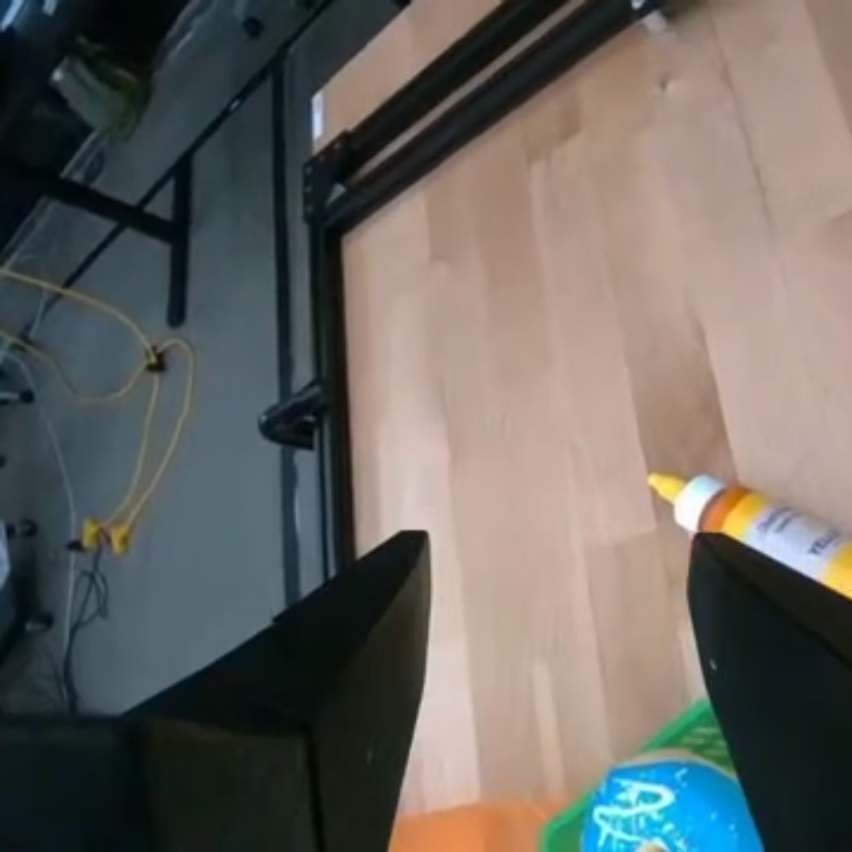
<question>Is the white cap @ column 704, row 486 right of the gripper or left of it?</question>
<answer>Right</answer>
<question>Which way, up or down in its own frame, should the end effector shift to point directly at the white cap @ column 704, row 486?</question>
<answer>Down</answer>
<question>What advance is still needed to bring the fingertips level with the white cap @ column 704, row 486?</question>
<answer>22.6 cm</answer>
